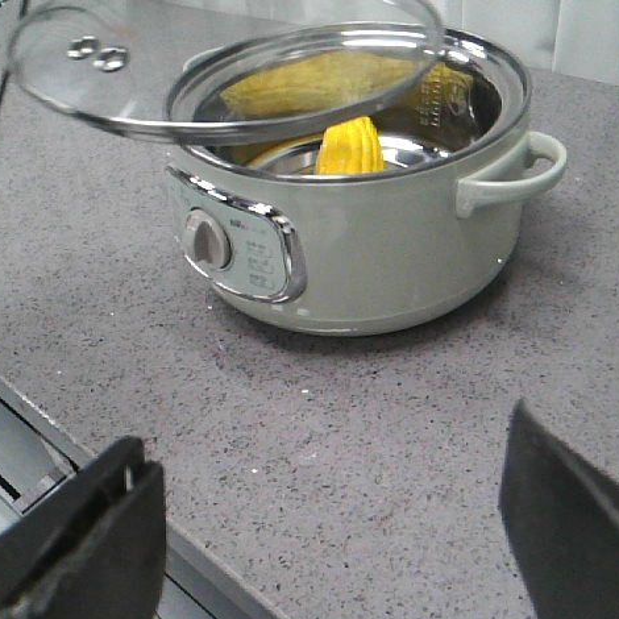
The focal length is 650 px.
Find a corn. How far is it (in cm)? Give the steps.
Pixel: (350, 150)
Edges: (320, 150), (379, 142)
Size in pixels = √((379 - 320)² + (150 - 142)²) = 60 px
Actual size ≈ 4.3 cm
Distance = focal length × actual size / size in pixels = 650 × 4.3 / 60 = 46.6 cm
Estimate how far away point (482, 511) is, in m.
0.341
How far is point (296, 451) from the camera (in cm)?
37.9
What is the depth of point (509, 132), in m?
0.368
